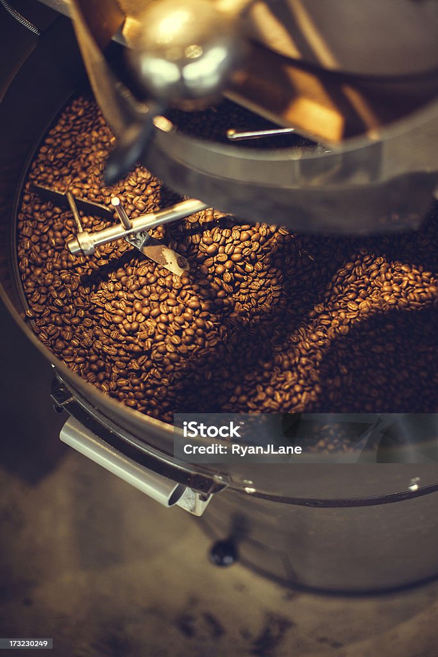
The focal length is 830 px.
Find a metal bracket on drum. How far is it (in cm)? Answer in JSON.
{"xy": [131, 455], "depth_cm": 78.4}
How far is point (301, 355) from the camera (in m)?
0.814
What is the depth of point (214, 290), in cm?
84.3
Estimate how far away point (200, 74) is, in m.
0.497
